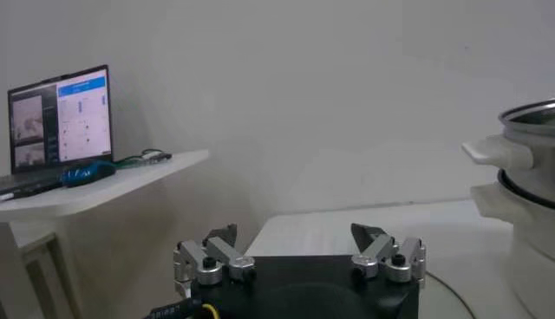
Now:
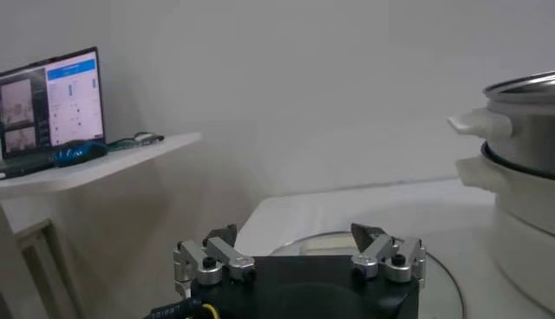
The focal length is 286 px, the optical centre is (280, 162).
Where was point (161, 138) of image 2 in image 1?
[169, 156]
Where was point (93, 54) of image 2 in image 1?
[103, 71]
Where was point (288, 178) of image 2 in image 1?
[295, 196]
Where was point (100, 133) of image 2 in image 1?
[108, 149]
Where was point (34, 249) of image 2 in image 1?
[38, 264]
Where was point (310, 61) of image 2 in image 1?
[319, 80]
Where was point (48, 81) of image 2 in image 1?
[59, 98]
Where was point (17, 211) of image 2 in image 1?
[23, 225]
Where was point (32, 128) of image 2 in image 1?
[41, 144]
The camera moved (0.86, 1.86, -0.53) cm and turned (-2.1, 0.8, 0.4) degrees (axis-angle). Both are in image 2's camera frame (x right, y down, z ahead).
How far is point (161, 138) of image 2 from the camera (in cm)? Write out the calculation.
Match in image 1: (169, 156)
Lens distortion: small
Without the rotation = (169, 156) rotated by (2.1, -0.8, -0.4) degrees = (164, 146)
Parallax in y = 146 - 138 = 8 px, too small to triangulate
Depth by eye: about 62.3 cm
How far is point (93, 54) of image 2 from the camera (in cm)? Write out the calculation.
Match in image 1: (103, 71)
Lens distortion: small
Without the rotation = (103, 71) rotated by (2.1, -0.8, -0.4) degrees = (94, 60)
Parallax in y = 60 - 54 = 6 px, too small to triangulate
Depth by eye: about 71.6 cm
